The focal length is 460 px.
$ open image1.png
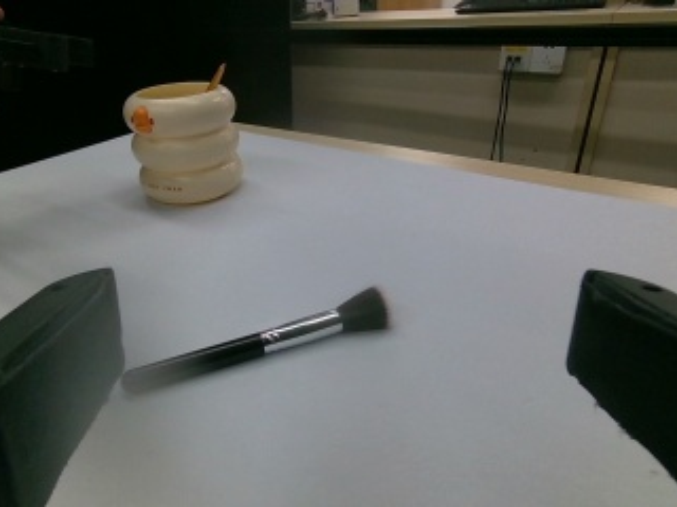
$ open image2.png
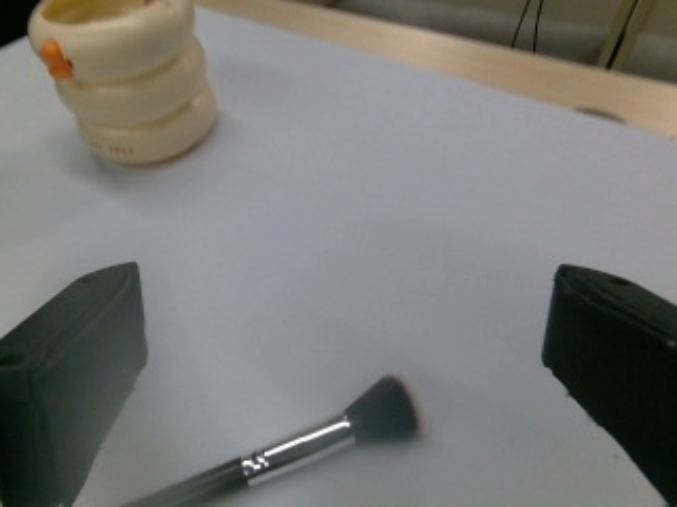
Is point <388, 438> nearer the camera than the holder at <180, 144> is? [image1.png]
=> Yes
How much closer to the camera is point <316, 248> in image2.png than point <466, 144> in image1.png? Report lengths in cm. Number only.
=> 131.8
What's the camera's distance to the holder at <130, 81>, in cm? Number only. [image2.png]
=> 26.7
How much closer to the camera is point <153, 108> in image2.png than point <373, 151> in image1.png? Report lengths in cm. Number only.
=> 32.7
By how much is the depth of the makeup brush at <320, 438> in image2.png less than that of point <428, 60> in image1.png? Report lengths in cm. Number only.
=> 134.3
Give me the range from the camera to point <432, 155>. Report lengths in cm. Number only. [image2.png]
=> 30.9
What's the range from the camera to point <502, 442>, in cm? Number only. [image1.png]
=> 19.9
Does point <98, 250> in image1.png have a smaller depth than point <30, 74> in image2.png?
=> Yes
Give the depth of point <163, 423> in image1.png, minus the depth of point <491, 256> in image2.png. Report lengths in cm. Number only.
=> -4.3
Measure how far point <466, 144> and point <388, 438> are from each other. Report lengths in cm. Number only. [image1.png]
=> 150.3
